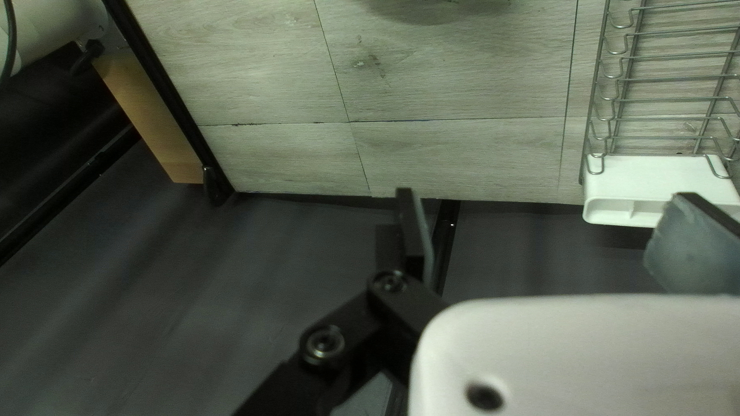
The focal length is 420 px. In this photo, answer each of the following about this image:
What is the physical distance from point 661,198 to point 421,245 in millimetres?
483

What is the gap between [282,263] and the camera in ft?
2.507

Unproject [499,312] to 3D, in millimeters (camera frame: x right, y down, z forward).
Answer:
(25, 20, 78)

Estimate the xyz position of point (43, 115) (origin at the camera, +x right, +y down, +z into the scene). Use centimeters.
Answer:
(-69.5, -19.8, 89.1)

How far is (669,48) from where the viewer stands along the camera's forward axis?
17.78 inches

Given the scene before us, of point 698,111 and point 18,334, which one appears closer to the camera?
point 698,111

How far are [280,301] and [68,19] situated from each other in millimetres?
522

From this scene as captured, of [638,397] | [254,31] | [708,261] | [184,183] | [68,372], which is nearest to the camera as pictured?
[638,397]

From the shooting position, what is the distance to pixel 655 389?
0.212ft

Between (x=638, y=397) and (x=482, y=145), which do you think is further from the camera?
(x=482, y=145)

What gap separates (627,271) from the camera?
0.581 meters

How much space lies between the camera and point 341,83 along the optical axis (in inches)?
23.85

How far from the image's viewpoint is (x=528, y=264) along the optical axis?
64.8 centimetres

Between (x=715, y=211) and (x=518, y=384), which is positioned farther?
(x=715, y=211)

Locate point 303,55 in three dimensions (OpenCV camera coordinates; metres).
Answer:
(-0.091, -0.216, 0.591)

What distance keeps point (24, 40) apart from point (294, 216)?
49.0cm

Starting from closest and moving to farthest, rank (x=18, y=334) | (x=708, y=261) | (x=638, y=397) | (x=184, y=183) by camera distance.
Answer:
(x=638, y=397) < (x=708, y=261) < (x=18, y=334) < (x=184, y=183)

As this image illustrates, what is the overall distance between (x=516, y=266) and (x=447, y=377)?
24.74 inches

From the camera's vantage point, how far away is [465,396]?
0.066 m

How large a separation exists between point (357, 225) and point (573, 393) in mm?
749

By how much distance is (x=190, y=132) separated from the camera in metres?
0.757

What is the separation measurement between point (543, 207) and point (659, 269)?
1.949ft

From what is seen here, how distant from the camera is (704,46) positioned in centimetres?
44.0
